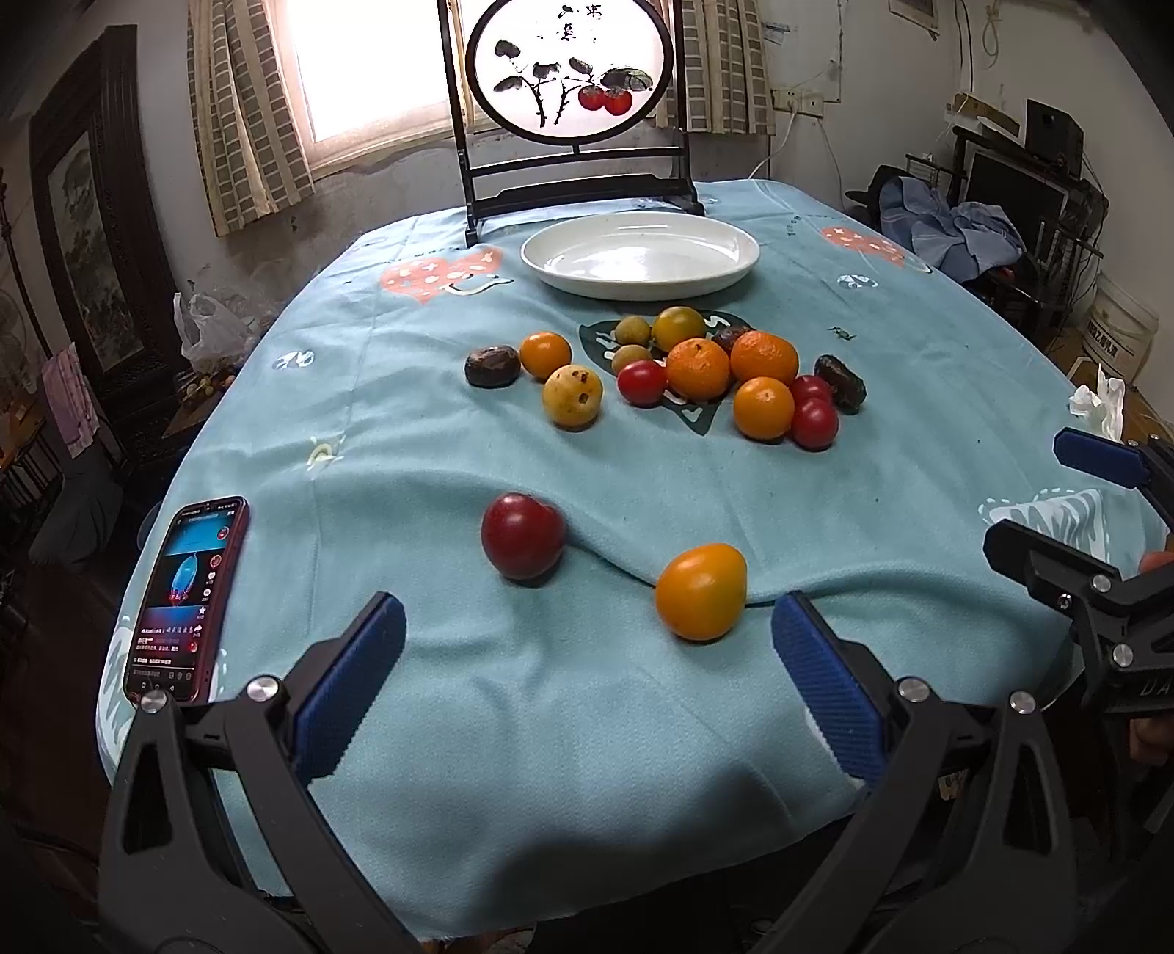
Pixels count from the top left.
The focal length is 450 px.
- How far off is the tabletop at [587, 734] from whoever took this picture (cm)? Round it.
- Depth: 14 cm.
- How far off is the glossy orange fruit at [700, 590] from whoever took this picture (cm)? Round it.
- Depth: 17 cm.
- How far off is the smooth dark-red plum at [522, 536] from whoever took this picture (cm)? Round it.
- Depth: 19 cm.
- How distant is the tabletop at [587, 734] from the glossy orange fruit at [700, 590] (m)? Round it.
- Looks like 0.07 m.
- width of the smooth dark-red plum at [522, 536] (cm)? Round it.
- Looks like 4 cm.
